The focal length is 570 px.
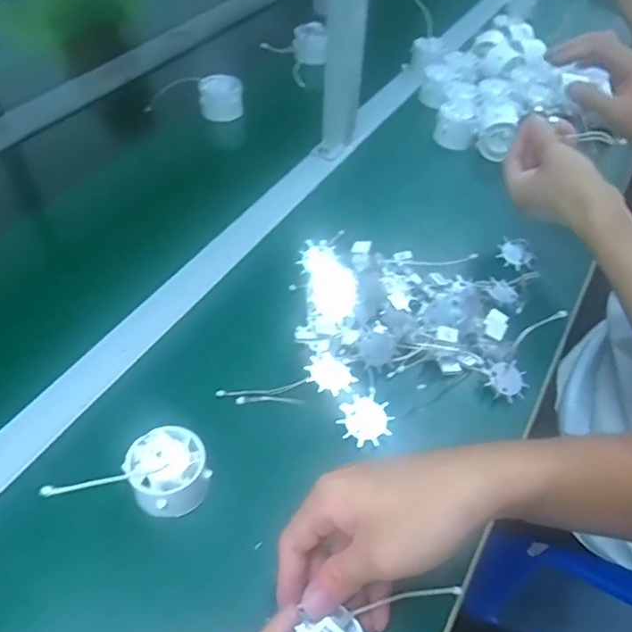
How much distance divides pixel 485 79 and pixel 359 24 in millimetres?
240

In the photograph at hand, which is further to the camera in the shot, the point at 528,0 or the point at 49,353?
the point at 528,0

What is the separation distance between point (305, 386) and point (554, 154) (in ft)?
0.927

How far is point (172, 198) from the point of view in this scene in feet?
2.765

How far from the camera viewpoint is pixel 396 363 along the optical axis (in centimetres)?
46.3

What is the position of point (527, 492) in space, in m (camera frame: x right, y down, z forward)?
(0.109, 0.091, 0.282)

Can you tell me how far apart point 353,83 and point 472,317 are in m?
0.312

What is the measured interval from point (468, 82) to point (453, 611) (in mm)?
630

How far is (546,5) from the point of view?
3.965 ft

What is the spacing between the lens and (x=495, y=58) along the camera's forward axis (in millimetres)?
789

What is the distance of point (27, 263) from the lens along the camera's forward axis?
830 millimetres

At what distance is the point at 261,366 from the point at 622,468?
0.320 m

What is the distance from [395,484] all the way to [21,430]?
0.979 ft

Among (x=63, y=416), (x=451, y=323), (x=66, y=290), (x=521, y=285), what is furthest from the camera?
(x=66, y=290)

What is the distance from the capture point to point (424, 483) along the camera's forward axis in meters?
0.277

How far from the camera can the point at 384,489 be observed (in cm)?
28.6

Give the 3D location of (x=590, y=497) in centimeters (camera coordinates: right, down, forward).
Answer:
(14.7, 9.7, 29.1)

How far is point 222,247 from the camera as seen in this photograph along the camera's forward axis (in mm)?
576

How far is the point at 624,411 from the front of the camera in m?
0.532

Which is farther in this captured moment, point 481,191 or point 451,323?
point 481,191

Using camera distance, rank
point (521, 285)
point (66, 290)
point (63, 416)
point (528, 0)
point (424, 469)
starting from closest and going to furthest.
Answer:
1. point (424, 469)
2. point (63, 416)
3. point (521, 285)
4. point (66, 290)
5. point (528, 0)

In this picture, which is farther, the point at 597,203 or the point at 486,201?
the point at 486,201

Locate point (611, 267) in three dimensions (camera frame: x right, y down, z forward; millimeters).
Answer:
(235, -38, 451)
